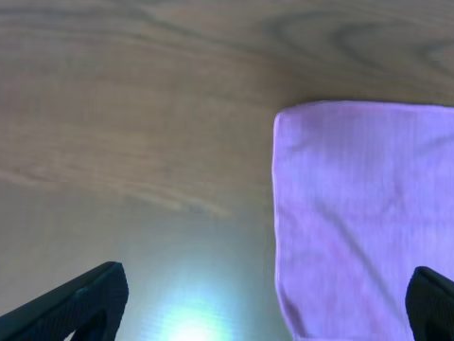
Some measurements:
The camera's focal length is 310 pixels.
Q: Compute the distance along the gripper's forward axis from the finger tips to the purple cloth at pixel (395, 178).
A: Approximately 26 cm
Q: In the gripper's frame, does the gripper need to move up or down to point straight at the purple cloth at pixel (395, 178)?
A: Down
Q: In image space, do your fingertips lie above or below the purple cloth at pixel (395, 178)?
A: Below
